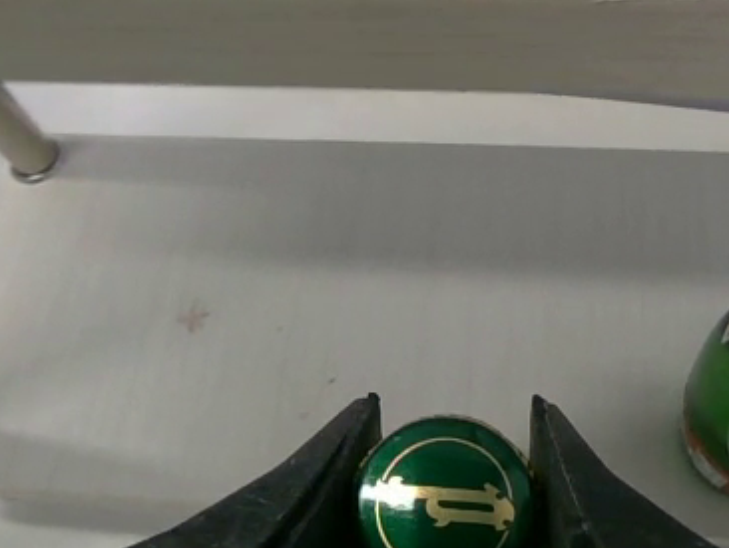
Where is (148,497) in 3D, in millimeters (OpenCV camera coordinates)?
(-93, 98, 353)

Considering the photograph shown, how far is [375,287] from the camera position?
1.253 feet

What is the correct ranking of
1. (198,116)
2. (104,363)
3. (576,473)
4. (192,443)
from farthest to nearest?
(198,116), (104,363), (192,443), (576,473)

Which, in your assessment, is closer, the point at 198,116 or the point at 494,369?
the point at 494,369

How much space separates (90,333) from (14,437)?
0.186 ft

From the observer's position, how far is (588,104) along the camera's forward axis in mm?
483

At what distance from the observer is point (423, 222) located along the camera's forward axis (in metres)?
0.395

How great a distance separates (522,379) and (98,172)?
0.830 feet

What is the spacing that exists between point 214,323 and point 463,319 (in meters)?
0.119

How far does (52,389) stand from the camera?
1.267ft

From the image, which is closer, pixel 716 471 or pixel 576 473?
pixel 576 473

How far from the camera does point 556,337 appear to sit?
353 mm

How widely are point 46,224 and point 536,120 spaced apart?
282 millimetres

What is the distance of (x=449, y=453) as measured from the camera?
0.108m

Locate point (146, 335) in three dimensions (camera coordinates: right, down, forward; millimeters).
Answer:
(-102, 30, 391)

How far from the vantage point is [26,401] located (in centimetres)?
38.5

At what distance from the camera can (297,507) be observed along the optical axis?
0.303ft

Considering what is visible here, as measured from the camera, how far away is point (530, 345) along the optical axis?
0.354 meters

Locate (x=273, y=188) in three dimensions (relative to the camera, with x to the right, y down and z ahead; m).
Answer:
(-0.045, -0.044, 0.419)

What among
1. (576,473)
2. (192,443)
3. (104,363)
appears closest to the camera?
(576,473)

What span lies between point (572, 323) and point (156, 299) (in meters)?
0.202

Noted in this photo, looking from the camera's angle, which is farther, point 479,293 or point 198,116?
point 198,116

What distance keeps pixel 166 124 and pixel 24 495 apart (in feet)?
0.838
